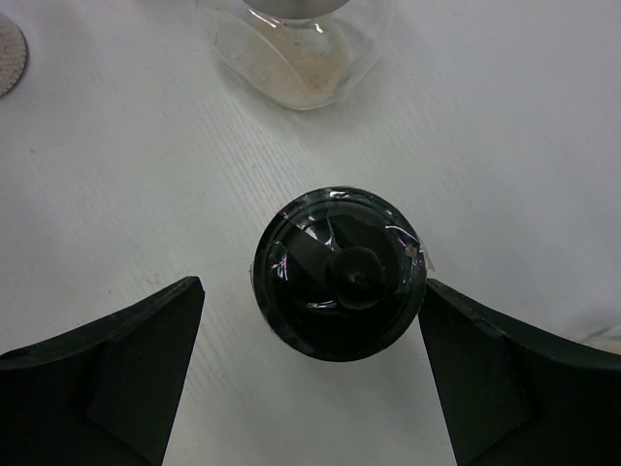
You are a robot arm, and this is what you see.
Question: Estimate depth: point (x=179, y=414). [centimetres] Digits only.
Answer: 23

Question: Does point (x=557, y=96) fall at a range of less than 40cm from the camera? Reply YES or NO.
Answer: YES

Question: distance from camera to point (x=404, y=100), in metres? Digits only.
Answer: 0.25

